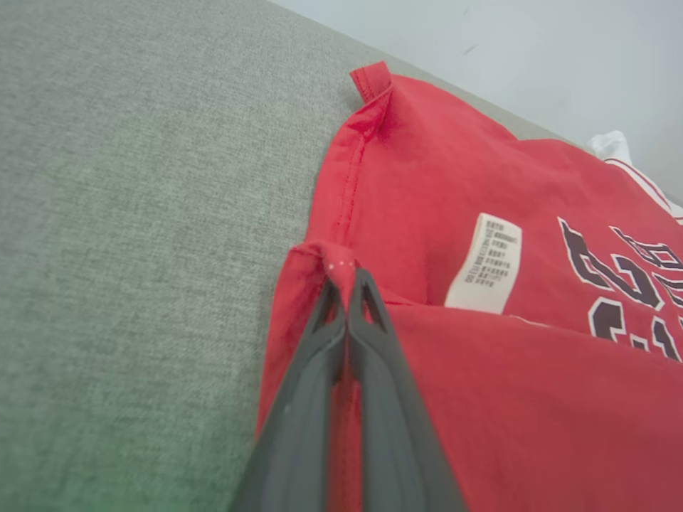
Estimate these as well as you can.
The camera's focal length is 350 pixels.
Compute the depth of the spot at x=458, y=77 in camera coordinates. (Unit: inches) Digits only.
19.3
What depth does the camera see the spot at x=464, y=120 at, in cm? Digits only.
20.1
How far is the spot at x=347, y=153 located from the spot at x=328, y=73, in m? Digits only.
0.080
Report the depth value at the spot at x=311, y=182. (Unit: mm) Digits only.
147
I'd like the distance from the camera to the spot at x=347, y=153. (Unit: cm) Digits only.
16.1
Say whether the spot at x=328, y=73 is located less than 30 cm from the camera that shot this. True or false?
True
